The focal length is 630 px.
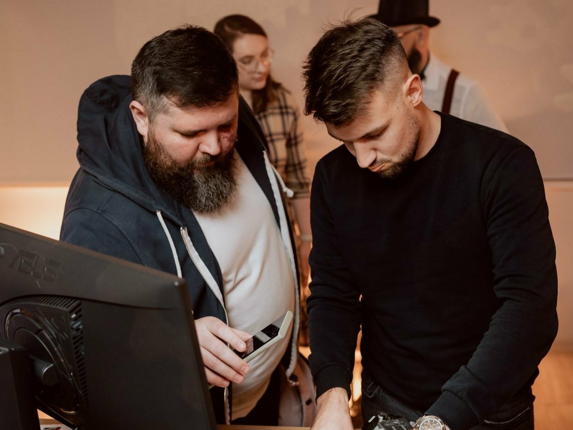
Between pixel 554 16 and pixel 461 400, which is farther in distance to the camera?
pixel 554 16

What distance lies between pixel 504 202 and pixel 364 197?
318 millimetres

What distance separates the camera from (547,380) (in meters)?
3.35

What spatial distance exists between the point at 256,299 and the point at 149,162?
0.44 m

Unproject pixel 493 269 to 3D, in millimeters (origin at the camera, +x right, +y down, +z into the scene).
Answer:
(443, 116, 1334)

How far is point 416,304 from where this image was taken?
4.69ft

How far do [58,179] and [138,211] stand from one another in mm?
2922

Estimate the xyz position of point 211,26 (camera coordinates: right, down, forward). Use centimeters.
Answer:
(-46, -115, 389)

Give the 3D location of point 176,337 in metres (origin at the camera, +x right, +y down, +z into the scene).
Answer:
(-0.13, 0.15, 0.76)

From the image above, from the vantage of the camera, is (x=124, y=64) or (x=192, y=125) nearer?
(x=192, y=125)

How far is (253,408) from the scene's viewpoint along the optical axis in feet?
5.70

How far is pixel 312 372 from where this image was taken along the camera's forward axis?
137cm

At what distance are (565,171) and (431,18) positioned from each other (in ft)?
4.11

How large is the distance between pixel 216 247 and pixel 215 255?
0.03 m

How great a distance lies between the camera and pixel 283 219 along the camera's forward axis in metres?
1.75

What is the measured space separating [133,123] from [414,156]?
0.69 meters

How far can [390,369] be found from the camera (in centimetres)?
152

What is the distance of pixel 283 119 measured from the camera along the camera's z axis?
3395mm

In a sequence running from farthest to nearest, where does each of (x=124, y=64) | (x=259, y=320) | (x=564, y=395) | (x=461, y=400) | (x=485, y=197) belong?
(x=124, y=64)
(x=564, y=395)
(x=259, y=320)
(x=485, y=197)
(x=461, y=400)

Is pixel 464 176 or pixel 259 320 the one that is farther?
pixel 259 320

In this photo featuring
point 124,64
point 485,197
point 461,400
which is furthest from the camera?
point 124,64

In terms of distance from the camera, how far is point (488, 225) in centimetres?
131

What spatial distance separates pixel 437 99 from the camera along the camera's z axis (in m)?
3.43
